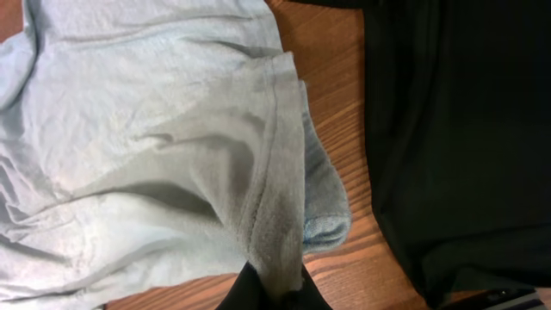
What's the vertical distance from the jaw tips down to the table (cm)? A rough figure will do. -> 20 centimeters
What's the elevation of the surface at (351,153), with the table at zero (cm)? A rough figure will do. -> 0 centimeters
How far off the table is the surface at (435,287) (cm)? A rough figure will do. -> 2 centimeters
